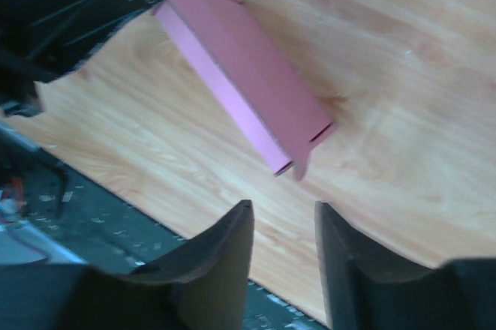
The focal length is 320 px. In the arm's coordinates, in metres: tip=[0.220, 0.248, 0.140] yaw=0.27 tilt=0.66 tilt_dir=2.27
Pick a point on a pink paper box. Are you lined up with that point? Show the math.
Pink paper box: pixel (243, 68)
Spot straight below the gripper: (331, 147)
Offset right in the image ≈ -0.036 m
Offset up in the image ≈ 0.063 m
Image right, in the arm's axes = (cos(yaw), sin(yaw)) = (cos(0.27), sin(0.27)) = (0.964, 0.267)
Image up, in the arm's axes = (-sin(yaw), cos(yaw)) = (-0.267, 0.964)
Move = offset right · image right + offset up · image up = -0.036 · (0.964, 0.267) + 0.063 · (-0.267, 0.964) = (-0.052, 0.051) m
Target = tip + move = (0.220, 0.248) + (-0.052, 0.051) = (0.168, 0.299) m
Length of the move = √((-0.052)² + 0.051²) = 0.073 m
Lined up (within 0.02 m)? 0.073 ≥ 0.02, so no
